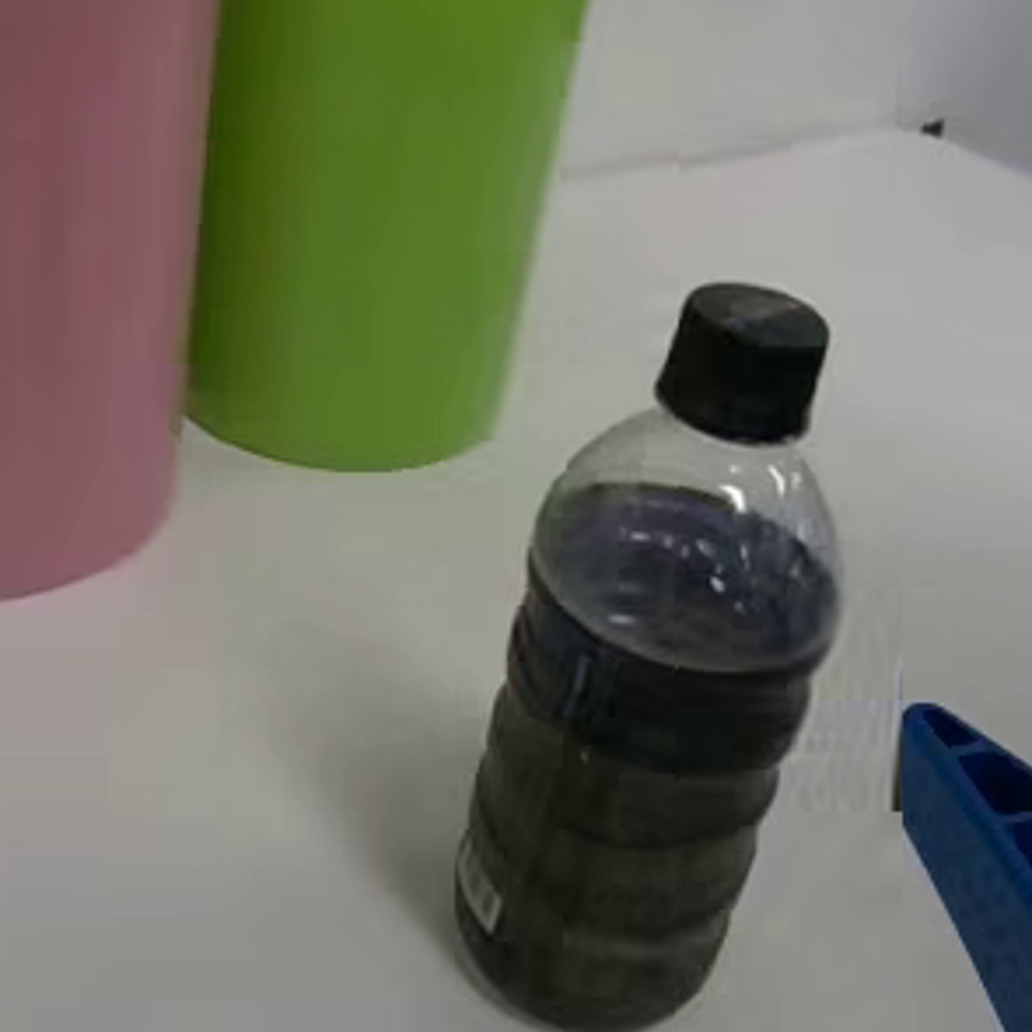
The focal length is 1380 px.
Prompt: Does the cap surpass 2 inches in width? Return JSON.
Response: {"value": false}

